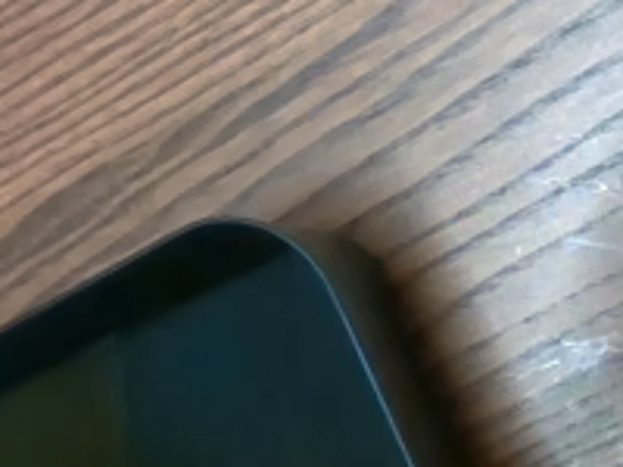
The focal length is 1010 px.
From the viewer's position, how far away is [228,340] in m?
0.266

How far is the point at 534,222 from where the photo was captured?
0.232m

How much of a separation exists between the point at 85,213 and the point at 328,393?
8.2 centimetres

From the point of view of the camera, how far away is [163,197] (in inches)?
10.82

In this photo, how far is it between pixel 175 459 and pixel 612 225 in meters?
0.130

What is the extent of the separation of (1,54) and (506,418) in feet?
0.536

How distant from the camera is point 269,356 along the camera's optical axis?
0.262 meters

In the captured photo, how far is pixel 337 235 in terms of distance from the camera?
252 mm

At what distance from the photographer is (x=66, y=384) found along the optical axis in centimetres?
28.9

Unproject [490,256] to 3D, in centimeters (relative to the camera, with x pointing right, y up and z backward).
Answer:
(4.3, -0.6, -23.8)

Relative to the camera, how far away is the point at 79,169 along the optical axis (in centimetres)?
28.5

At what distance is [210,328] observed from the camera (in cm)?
26.8

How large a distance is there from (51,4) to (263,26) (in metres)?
0.060

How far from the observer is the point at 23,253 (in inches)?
11.61

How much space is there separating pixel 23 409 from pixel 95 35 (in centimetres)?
10.2

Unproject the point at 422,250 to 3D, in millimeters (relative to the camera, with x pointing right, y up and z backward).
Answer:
(27, -4, -245)

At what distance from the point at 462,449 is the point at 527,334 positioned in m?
0.034

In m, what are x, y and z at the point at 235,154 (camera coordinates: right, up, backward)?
(-0.017, 0.020, -0.265)
